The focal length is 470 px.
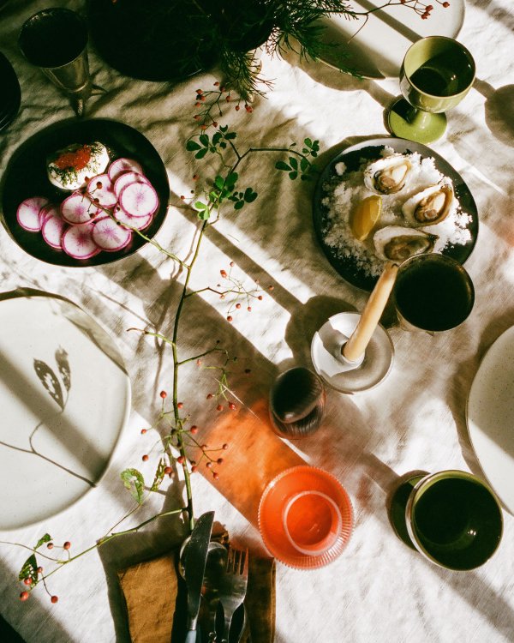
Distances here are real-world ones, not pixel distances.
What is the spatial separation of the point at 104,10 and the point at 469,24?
69 centimetres

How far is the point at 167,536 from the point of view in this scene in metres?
0.76

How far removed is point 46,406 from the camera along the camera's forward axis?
30.1 inches

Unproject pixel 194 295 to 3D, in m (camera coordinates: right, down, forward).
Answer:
(-0.11, -0.05, 0.82)

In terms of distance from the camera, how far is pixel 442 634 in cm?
75

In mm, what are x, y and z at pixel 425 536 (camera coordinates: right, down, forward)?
(247, 315, 692)

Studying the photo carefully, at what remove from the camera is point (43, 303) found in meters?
0.78

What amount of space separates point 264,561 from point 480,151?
2.65ft

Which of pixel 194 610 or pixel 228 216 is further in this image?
pixel 228 216

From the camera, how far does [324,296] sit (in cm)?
82

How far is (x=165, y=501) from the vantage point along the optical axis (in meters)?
0.77

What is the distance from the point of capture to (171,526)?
2.51 feet

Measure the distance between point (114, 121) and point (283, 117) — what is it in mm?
304

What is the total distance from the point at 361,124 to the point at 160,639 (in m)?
0.92

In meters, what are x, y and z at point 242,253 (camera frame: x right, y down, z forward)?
(-0.03, -0.12, 0.84)

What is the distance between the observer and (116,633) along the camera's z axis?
0.74 metres

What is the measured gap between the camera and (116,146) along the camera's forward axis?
81 centimetres

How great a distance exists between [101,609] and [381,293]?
65cm

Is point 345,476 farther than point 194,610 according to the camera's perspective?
Yes

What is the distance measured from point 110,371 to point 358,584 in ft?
1.72

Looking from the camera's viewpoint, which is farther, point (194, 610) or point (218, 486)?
point (218, 486)
